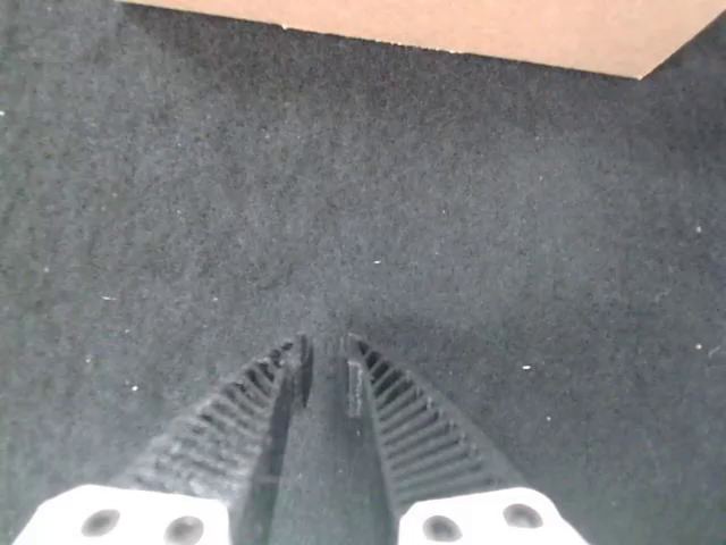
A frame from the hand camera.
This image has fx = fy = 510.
Question: please estimate depth for the surface at column 457, row 133
Measure in cm. Round it.
Answer: Roughly 16 centimeters.

Question: please estimate depth for the surface at column 324, row 317
Measure in cm. Round it.
Answer: Roughly 15 centimeters.

Question: please estimate depth for the surface at column 128, row 74
Measure in cm. Round it.
Answer: Roughly 16 centimeters.

Question: please estimate depth for the surface at column 602, row 119
Measure in cm. Round it.
Answer: Roughly 15 centimeters.

